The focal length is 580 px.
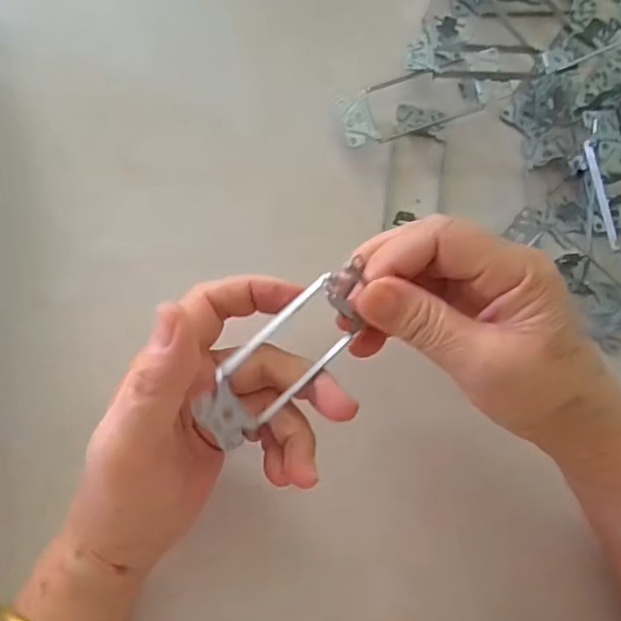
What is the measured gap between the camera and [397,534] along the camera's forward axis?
0.320 m

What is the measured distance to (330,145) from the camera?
0.396 metres

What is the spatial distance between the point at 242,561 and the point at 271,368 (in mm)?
114

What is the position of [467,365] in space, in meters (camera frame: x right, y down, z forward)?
(0.068, 0.025, 0.252)

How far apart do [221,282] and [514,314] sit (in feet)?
0.436

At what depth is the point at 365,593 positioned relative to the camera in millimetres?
310

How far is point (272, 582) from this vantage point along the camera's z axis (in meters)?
0.304

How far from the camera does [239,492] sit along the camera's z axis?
310 millimetres

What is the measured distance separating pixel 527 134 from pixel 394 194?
0.330 ft

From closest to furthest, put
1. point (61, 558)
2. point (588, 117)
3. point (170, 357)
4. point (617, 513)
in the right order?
point (170, 357)
point (61, 558)
point (617, 513)
point (588, 117)

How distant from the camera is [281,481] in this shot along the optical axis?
0.916 ft

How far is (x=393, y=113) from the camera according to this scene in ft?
1.325

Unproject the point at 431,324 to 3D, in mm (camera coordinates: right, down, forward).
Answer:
(53, 7, 256)

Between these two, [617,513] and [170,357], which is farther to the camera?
[617,513]

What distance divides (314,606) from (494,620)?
110 mm

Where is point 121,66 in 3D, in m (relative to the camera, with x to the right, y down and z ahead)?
(-0.125, -0.158, 0.400)

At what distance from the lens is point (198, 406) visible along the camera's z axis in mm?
243

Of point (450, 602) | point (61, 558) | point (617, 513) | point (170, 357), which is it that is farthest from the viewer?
point (450, 602)

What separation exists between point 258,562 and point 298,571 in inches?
0.91

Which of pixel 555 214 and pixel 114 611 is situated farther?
pixel 555 214

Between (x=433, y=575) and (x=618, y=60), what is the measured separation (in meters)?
0.370

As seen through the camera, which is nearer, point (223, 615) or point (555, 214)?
point (223, 615)

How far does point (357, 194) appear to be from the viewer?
1.277 feet
